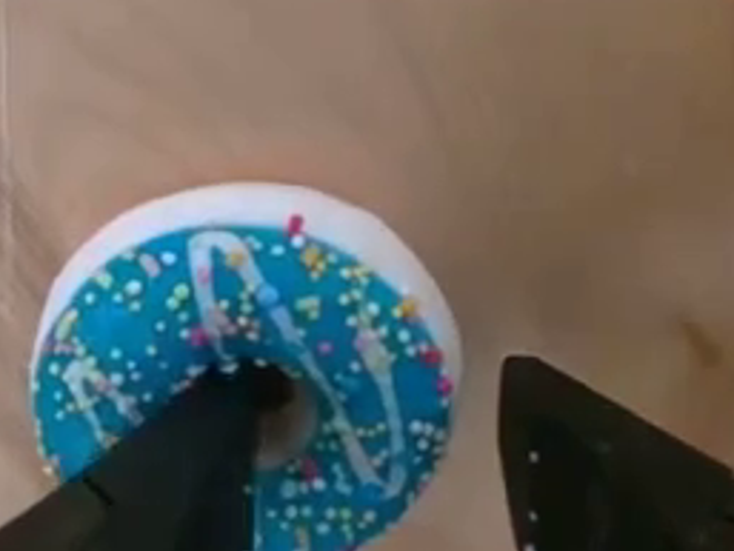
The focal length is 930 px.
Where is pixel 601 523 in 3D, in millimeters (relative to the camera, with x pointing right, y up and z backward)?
(21, -22, -86)

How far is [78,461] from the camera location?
0.098m

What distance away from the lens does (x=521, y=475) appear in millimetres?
106

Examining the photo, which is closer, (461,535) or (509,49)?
(509,49)

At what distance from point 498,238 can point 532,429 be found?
0.022 meters

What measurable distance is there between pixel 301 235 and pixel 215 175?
2.0 cm

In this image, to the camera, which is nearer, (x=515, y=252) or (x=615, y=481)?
(x=615, y=481)

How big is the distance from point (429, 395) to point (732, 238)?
4.1cm

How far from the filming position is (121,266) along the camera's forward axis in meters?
0.090

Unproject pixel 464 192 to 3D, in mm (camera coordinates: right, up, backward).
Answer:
(11, 9, -106)

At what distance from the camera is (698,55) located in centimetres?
9.9

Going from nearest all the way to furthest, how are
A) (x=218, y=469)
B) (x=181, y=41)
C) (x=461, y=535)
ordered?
(x=218, y=469)
(x=181, y=41)
(x=461, y=535)

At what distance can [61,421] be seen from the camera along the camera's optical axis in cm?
9.6

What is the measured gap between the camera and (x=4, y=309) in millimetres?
112

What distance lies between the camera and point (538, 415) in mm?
98

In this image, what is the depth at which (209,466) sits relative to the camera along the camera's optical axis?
0.074 m

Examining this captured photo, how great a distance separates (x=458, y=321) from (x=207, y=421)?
0.041 metres
